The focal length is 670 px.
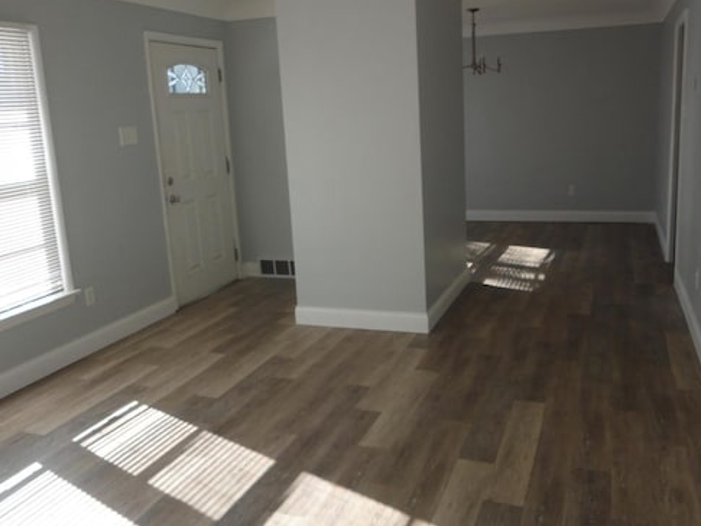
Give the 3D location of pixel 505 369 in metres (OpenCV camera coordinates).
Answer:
(0.87, 0.60, 3.78)

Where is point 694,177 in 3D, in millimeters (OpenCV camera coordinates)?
(2168, -542, 4162)

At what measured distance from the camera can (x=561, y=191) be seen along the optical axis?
8.13m

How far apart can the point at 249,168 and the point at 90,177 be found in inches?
71.0

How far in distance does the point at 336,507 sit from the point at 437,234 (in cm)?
246

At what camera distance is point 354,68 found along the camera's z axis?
4218 mm

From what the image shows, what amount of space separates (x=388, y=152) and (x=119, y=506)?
257cm

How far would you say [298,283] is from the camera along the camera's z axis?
4.76 m

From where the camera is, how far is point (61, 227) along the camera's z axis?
4.14 meters

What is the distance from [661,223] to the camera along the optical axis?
683cm

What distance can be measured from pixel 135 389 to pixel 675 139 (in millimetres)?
4571

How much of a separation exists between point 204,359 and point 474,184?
5.21 meters

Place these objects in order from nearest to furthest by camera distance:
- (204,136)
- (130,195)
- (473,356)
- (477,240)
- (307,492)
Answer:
(307,492) → (473,356) → (130,195) → (204,136) → (477,240)

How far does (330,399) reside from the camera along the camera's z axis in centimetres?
351

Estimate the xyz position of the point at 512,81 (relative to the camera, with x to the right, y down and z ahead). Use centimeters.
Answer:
(196, -219, 802)

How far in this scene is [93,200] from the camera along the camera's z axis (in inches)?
173

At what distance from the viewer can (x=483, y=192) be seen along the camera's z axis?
8.48m

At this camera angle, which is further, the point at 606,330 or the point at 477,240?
the point at 477,240

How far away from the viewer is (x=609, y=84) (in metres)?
7.66

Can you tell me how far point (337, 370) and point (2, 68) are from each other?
8.21ft

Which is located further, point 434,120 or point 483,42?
point 483,42

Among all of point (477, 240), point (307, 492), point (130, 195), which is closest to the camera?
point (307, 492)
